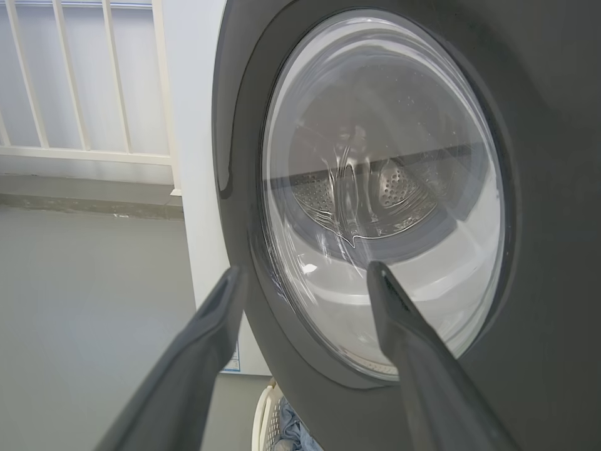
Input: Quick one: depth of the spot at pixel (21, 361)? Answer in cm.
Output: 65.2
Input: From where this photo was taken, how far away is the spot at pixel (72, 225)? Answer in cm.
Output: 117.3
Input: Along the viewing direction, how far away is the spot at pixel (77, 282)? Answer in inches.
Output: 35.0
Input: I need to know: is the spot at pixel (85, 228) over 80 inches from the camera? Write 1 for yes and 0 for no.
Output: 0
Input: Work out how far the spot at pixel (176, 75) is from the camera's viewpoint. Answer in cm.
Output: 37.6
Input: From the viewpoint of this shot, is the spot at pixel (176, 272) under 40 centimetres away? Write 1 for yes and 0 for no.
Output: 0
